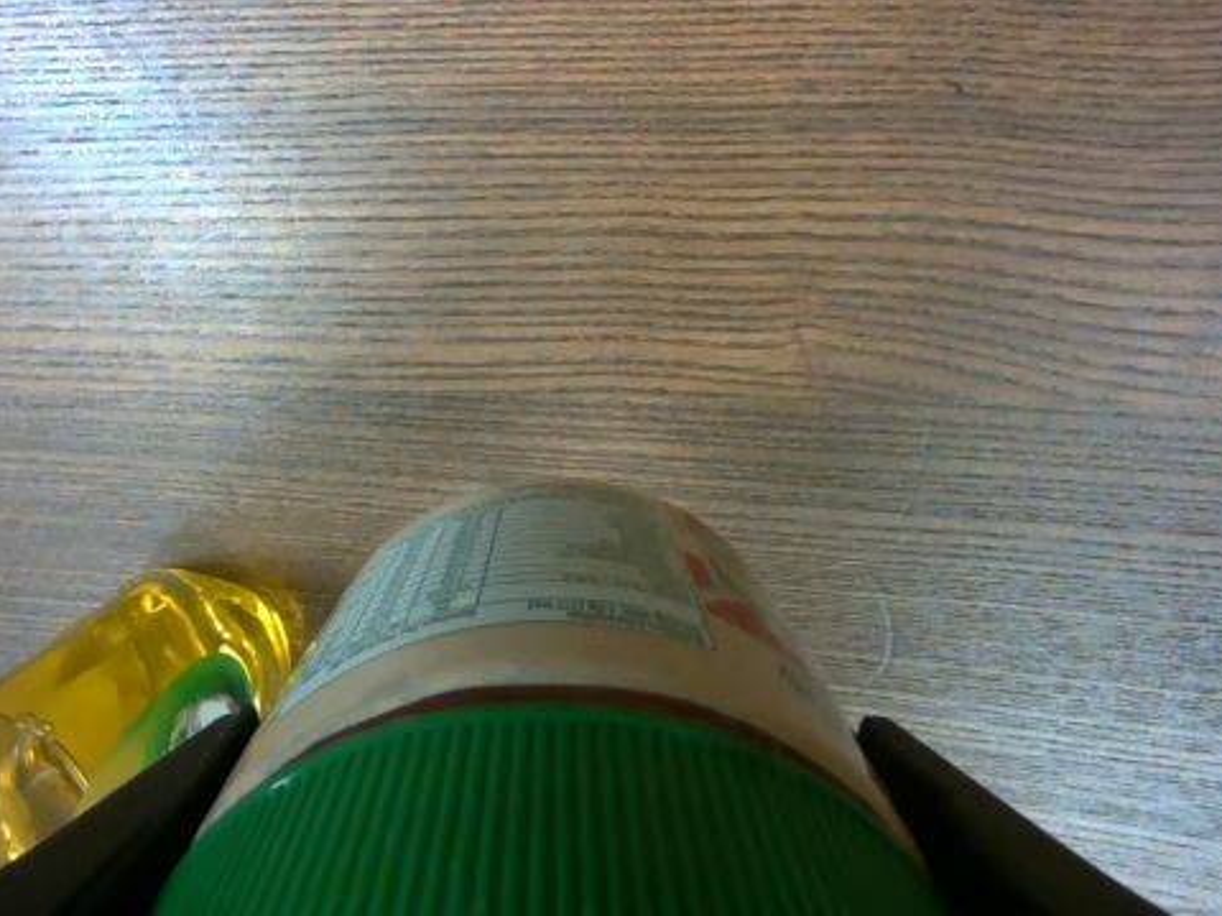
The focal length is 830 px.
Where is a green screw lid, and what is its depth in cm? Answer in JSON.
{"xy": [491, 810], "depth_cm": 5.5}
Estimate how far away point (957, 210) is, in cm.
15.2
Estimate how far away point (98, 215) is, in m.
0.18
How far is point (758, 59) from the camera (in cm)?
14.9
